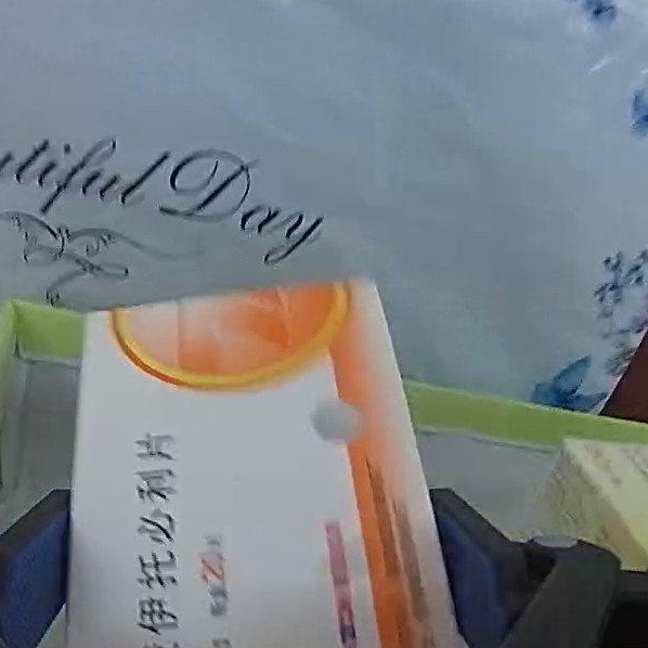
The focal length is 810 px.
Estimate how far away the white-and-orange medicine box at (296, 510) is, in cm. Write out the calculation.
True size ≈ 6.0 cm
Edge pixels: (70, 510), (430, 510)
Apparent size = 430 - 70 = 360 px
Distance = focal length * true size / apparent size = 810 * 6.0 / 360 = 13.5 cm
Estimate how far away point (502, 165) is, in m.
0.271
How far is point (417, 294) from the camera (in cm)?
29.7
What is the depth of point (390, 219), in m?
0.279
